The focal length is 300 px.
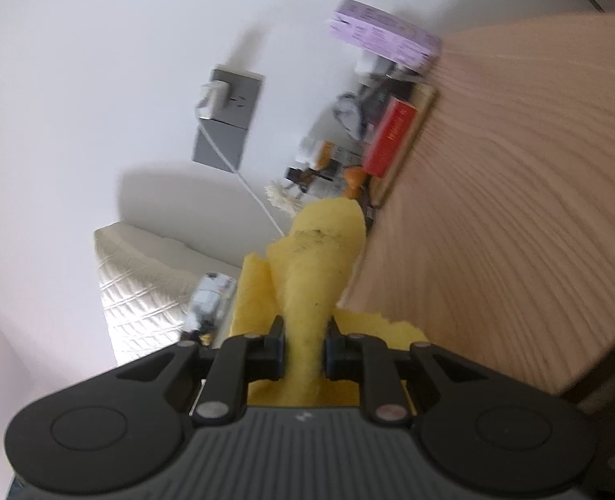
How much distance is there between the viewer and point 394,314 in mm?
195

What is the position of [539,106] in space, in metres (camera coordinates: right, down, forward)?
(0.108, -0.066, 0.098)

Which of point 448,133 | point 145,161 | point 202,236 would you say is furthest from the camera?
point 202,236

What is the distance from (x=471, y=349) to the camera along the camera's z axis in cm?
10.8

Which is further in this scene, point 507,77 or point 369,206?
point 369,206

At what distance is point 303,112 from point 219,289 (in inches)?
14.00

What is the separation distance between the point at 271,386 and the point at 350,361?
26mm

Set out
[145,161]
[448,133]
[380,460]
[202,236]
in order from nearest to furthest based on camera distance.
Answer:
[380,460]
[448,133]
[145,161]
[202,236]

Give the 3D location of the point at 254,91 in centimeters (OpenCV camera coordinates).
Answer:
(-8.2, -25.0, 42.8)

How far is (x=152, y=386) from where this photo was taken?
0.061 m

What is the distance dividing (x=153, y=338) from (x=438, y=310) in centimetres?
64.4

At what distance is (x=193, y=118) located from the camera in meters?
0.464

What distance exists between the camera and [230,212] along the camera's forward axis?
1.843 ft

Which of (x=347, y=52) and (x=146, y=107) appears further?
(x=146, y=107)

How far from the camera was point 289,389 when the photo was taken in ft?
0.287

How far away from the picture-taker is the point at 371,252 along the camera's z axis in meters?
0.293

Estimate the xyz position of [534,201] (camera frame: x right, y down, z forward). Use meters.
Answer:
(0.091, -0.020, 0.096)

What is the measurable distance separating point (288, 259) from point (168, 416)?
3.79 inches

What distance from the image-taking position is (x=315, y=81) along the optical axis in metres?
0.413

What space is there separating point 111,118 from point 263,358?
24.05 inches

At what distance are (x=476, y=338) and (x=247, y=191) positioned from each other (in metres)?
0.483

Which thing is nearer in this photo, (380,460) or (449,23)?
(380,460)

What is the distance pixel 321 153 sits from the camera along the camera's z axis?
0.435m
